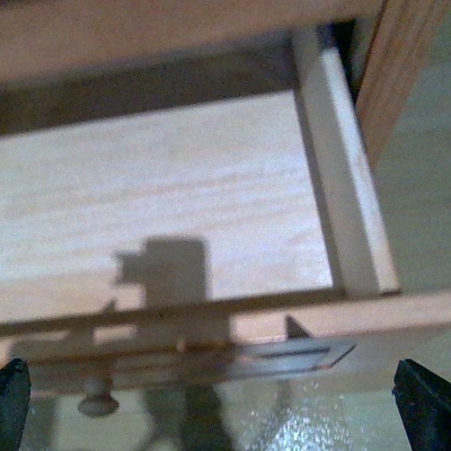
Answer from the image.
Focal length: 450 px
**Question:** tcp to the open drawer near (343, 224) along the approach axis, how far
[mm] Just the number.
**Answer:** 194

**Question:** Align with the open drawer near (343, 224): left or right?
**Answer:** right

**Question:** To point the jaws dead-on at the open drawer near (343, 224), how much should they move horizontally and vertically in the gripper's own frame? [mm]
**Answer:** right: 103 / down: 48

